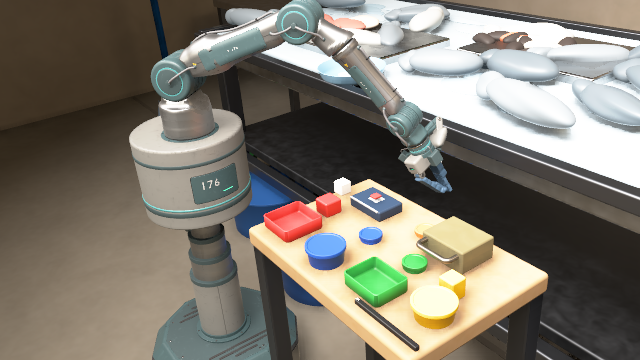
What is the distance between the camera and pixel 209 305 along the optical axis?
201.4 centimetres

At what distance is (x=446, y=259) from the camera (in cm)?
122.5

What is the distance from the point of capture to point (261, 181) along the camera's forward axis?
3.102 m

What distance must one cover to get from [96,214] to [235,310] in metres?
1.662

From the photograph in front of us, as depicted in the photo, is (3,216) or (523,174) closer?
(523,174)

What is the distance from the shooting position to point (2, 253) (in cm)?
308.1

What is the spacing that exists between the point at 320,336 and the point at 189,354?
55.1 centimetres

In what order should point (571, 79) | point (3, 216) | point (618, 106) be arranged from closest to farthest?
point (618, 106) → point (571, 79) → point (3, 216)

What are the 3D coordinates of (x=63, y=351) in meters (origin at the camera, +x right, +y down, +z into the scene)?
(-1.037, 0.693, 2.383)

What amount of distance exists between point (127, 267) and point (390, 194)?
175.8 cm

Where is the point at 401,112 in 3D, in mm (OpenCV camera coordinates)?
(213, -177, 1543)

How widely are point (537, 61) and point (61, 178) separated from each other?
3.074 m

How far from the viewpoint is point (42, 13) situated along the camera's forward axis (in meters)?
4.615

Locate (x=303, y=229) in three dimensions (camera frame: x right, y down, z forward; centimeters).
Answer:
(-4.0, 12.0, 142.4)

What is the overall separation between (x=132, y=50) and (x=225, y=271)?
144.89 inches

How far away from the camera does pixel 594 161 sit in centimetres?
148.5

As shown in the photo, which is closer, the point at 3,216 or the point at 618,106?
the point at 618,106

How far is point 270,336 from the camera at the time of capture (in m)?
1.633

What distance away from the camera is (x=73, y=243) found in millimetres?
3114

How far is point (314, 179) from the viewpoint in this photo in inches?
107.22

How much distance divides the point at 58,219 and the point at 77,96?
1953mm

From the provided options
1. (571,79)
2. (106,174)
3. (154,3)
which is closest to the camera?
(571,79)

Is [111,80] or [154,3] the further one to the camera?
[111,80]
